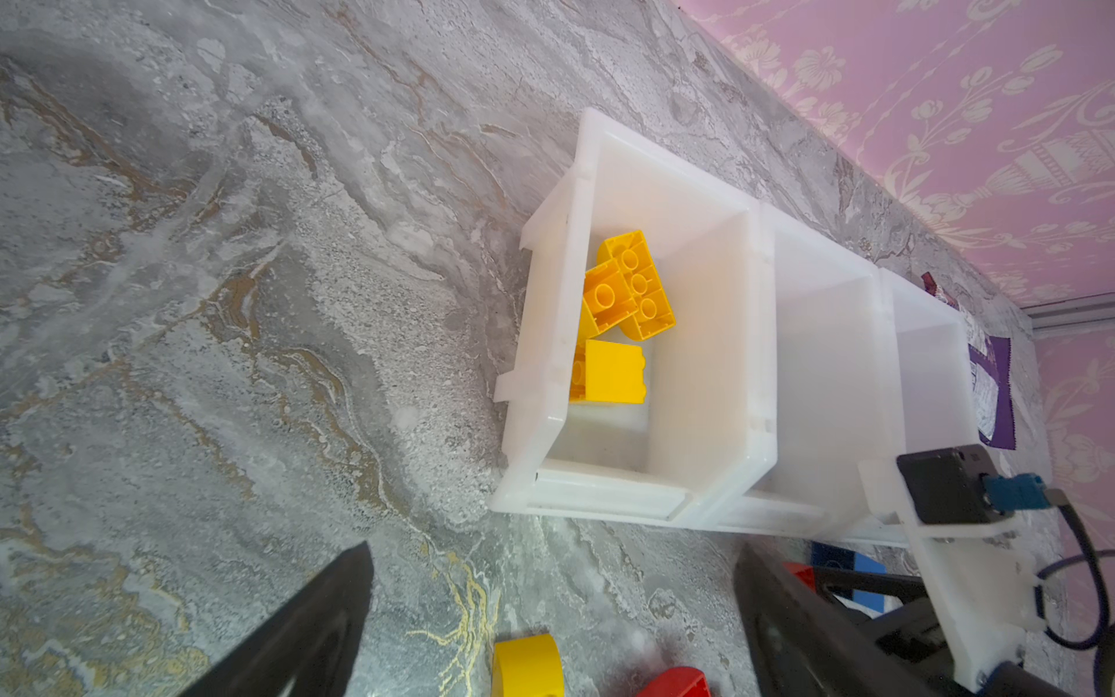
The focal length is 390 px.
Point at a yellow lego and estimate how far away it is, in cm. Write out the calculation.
Position in the image: (528, 659)
Edges: (492, 665), (561, 665)
Size in pixels = 561 - 492 = 69 px
Real size ~ 3.5 cm
Depth = focal length * real size / size in pixels = 390 * 3.5 / 69 = 19.8 cm
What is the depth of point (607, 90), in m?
0.306
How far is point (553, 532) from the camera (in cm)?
22.6
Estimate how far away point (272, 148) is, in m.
0.198
